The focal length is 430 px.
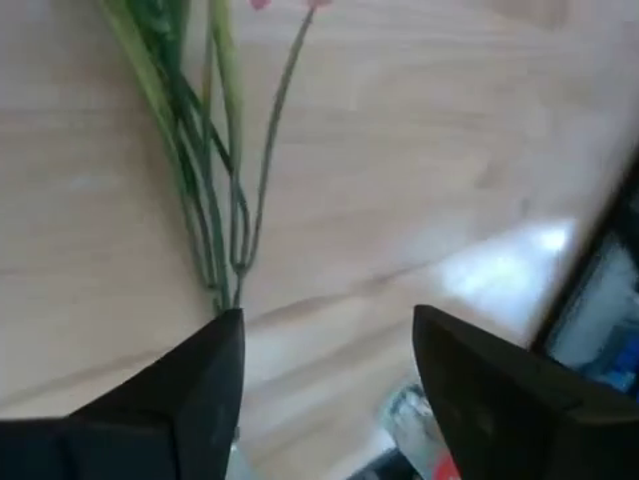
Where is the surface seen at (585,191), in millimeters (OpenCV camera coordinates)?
(265, -49, 451)

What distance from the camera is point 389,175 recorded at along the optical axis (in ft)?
0.71

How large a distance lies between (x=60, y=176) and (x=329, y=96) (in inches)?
3.93

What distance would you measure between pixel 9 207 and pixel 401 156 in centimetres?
16.6

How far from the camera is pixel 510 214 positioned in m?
0.35

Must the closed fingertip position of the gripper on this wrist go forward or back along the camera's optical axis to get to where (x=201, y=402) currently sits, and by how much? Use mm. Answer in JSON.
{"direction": "back", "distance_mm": 41}

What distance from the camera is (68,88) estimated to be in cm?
10.7

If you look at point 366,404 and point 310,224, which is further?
point 366,404

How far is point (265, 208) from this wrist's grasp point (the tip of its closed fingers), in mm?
74

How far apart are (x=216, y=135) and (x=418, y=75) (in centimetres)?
10.3

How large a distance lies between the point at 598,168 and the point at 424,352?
17.14 inches

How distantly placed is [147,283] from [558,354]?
23.86 inches

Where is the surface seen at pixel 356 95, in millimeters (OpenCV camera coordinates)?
(14, -58, 177)

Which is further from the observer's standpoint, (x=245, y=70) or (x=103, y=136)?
(x=245, y=70)

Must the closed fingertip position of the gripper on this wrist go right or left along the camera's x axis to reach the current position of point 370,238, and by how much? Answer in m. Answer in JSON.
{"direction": "right", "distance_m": 0.025}

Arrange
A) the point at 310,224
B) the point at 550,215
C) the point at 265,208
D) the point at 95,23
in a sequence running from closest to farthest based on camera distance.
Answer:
the point at 95,23, the point at 265,208, the point at 310,224, the point at 550,215

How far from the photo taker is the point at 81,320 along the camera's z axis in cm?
14.0

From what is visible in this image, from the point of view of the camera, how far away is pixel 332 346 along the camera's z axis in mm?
260

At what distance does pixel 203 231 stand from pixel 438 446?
26.9cm

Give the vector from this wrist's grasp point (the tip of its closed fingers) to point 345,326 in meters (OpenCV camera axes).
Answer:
(0.014, 0.031, 0.150)

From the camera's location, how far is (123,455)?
4.4 centimetres

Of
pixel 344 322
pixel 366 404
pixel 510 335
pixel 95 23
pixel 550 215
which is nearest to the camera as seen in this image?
pixel 95 23

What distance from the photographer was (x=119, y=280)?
0.469ft

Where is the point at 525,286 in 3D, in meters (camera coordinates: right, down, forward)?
(0.216, 0.049, 0.470)

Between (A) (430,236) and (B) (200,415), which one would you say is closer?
(B) (200,415)

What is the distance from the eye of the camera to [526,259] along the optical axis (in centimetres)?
43.0

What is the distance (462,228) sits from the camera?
302 millimetres
